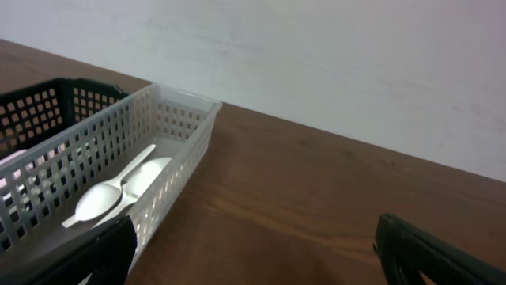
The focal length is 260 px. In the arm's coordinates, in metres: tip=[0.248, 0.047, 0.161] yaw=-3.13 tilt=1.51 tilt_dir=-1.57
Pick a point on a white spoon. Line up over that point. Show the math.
White spoon: at (103, 195)
Where the gripper would land: below the image
Offset right in the image ≈ -0.147 m
Offset up in the image ≈ 0.159 m
Image right, in the arm's axes = (cos(yaw), sin(yaw)) = (cos(-3.13), sin(-3.13)) = (-1.000, -0.012)
Image up, in the arm's axes = (-sin(yaw), cos(yaw)) = (0.012, -1.000)
Move = offset right × image right + offset up × image up = -0.147 × (-1.000, -0.012) + 0.159 × (0.012, -1.000) = (0.149, -0.157) m
New position = tip + move = (0.248, 0.047) + (0.149, -0.157) = (0.397, -0.110) m
Distance to move = √(0.149² + (-0.157)²) = 0.216 m
Lined up before the move (within 0.02 m)? 0.216 ≥ 0.02, so no
